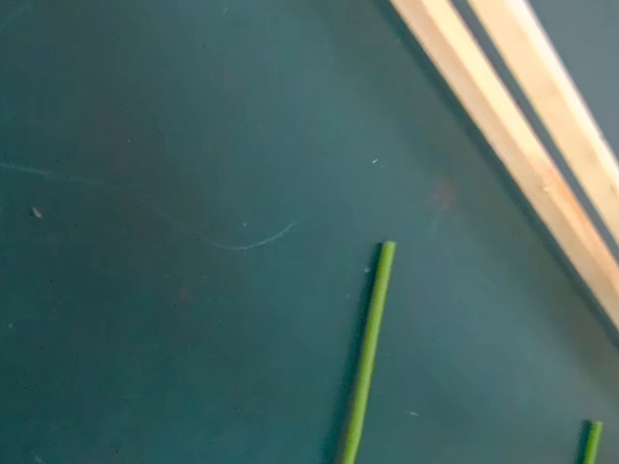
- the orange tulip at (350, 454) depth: 7.8 in
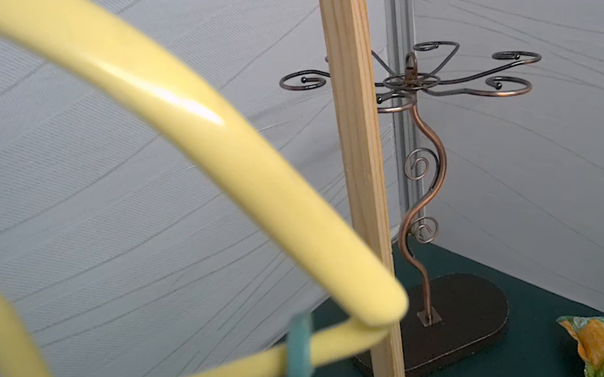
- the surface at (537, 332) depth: 19.9 in
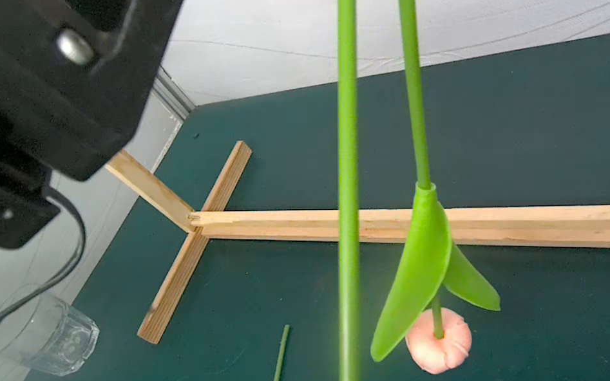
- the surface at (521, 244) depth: 13.9 in
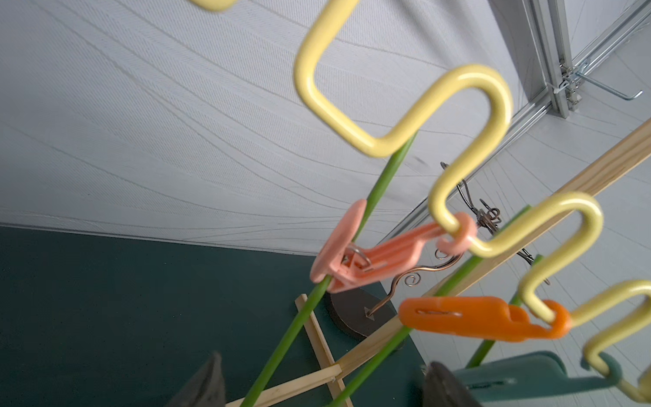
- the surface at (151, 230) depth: 17.1 in
